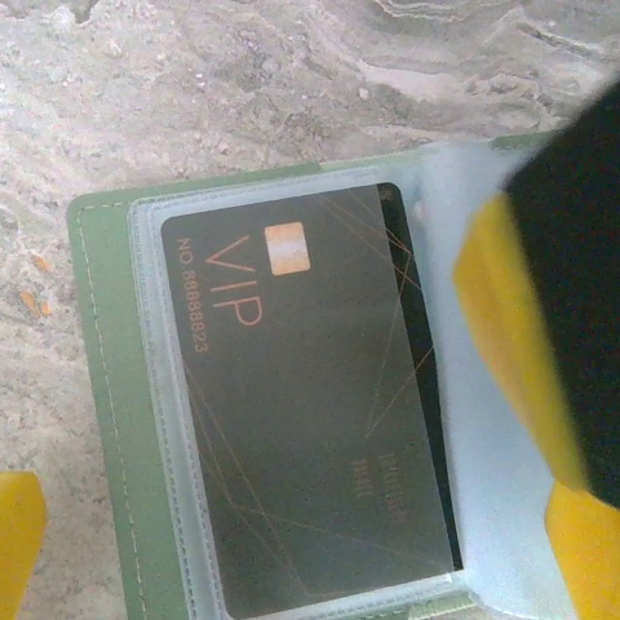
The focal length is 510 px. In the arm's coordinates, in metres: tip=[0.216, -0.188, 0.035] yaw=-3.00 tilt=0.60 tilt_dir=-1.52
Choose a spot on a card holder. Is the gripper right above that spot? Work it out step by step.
Card holder: pixel (107, 389)
Going straight down, the gripper lands at: (291, 487)
Gap right in the image ≈ -0.042 m
Gap up in the image ≈ 0.020 m
Image right, in the arm's axes = (cos(yaw), sin(yaw)) = (cos(-3.00), sin(-3.00)) = (-0.990, -0.141)
Image up, in the arm's axes = (-sin(yaw), cos(yaw)) = (0.141, -0.990)
Move = gap right · image right + gap up · image up = -0.042 · (-0.990, -0.141) + 0.020 · (0.141, -0.990) = (0.044, -0.014) m
New position = tip + move = (0.216, -0.188) + (0.044, -0.014) = (0.260, -0.202) m
Distance to move = √(0.044² + (-0.014)²) = 0.046 m
Lined up (within 0.02 m)? 0.046 ≥ 0.02, so no
